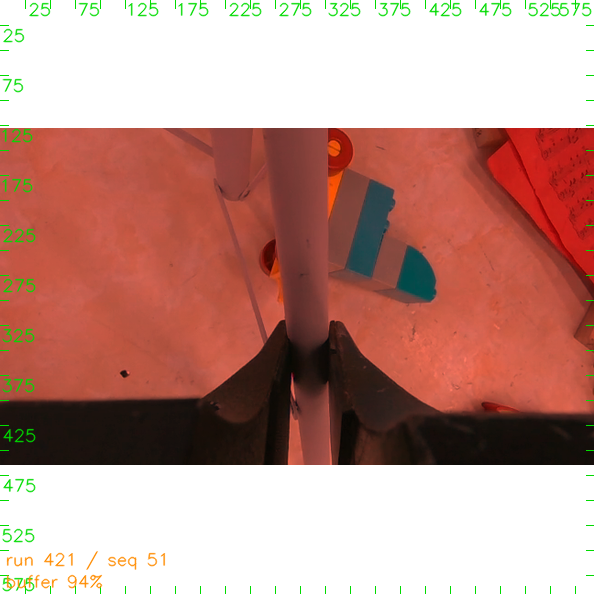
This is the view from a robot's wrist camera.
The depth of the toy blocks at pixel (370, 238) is 25 centimetres.
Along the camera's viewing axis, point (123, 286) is 27 centimetres out.
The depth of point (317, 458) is 16 centimetres.
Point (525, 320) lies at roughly 31 centimetres from the camera.
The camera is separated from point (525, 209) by 29 centimetres.
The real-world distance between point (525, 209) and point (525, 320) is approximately 9 centimetres.
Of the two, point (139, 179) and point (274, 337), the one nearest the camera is point (274, 337).
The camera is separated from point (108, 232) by 27 centimetres.
